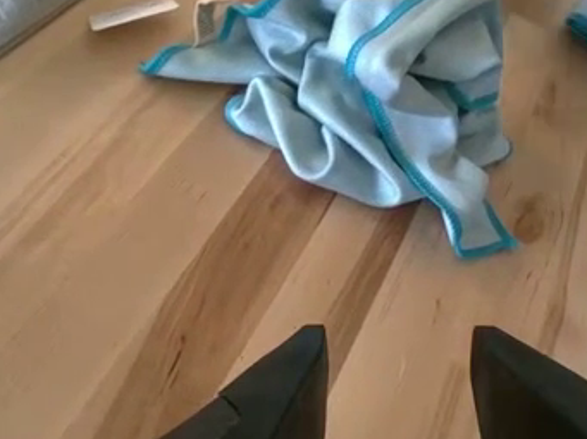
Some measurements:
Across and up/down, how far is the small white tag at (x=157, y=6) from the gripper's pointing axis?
left 13.0 cm, up 8.4 cm
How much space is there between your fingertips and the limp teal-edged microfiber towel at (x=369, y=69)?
~20.6 cm
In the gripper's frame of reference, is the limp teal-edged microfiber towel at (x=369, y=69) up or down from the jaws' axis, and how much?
up 4.9 cm
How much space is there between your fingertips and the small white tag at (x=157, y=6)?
~30.8 cm
